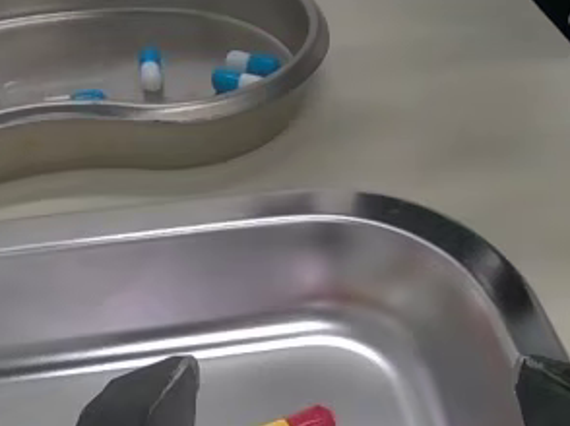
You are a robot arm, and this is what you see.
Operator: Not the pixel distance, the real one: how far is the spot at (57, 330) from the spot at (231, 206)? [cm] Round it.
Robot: I get 5 cm.
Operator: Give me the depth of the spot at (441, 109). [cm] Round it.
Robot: The camera is 26 cm from the spot at (441, 109).
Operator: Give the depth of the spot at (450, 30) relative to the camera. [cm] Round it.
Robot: Maybe 29 cm.
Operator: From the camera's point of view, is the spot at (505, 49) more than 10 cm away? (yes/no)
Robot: yes
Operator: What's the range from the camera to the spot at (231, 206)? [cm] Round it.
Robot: The spot at (231, 206) sits about 18 cm away.
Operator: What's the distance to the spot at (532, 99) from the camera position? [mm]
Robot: That's 260 mm.
